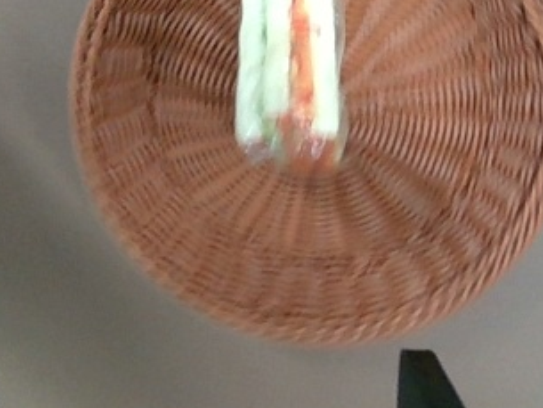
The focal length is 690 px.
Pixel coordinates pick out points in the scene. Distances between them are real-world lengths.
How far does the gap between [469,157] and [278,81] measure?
0.158 m

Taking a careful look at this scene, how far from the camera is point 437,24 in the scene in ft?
1.353

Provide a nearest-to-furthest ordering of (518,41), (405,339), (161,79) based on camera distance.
1. (518,41)
2. (161,79)
3. (405,339)

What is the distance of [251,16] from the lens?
14.33 inches

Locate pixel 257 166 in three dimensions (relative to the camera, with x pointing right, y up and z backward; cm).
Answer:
(-1.0, 2.6, -45.7)

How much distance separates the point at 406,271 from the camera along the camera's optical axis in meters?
0.450

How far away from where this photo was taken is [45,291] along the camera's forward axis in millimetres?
518

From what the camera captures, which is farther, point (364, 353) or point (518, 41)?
point (364, 353)

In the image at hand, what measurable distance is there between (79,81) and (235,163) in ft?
0.376

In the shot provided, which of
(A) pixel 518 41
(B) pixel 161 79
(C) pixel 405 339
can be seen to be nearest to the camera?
(A) pixel 518 41

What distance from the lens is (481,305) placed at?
0.490m

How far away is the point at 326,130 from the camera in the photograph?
32.8 cm

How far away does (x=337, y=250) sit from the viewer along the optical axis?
0.466 meters

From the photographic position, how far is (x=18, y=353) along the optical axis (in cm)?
54.0

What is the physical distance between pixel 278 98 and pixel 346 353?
0.809 feet

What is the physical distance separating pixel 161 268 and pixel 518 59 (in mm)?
254

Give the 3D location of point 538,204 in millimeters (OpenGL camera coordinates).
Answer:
(154, 1, -403)

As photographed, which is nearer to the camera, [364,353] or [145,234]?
[145,234]

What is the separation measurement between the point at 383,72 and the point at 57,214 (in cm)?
25.0

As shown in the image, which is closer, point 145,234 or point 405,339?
point 145,234

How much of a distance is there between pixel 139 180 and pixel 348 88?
0.483ft

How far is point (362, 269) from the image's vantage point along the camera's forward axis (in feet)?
1.512

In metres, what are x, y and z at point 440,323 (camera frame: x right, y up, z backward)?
(0.118, -0.082, -0.498)
